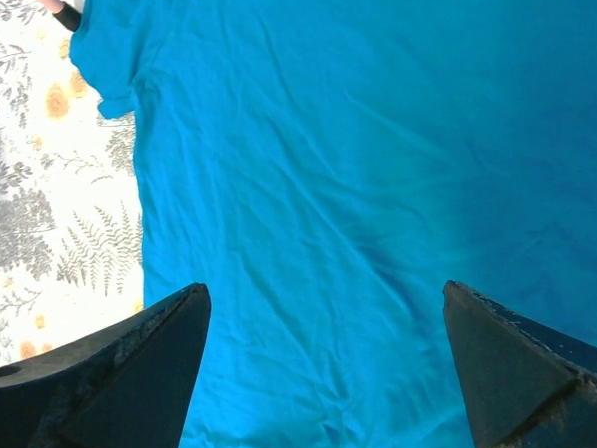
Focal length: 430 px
Question: Please verify whether the lens is less than 10 cm from the surface at <540, 352>. Reply YES or NO.
Answer: YES

Question: Please verify whether the lens is less than 90 cm from the surface at <192, 20>. Reply YES or NO.
Answer: YES

Question: Please verify whether the lens is less than 5 cm from the surface at <109, 442>. Reply YES or NO.
Answer: NO

Question: Please verify whether the lens is less than 34 cm from the surface at <508, 254>. Reply YES or NO.
Answer: YES

Question: Please verify whether the lens is less than 12 cm from the surface at <577, 33>. Reply YES or NO.
Answer: NO

Question: Please verify whether the lens is less than 60 cm from the surface at <449, 245>. Reply YES or NO.
Answer: YES

Question: The surface at <109, 442> is how far from the surface at <41, 244>? Tell me briefly.
Answer: Looks like 48.6 cm.

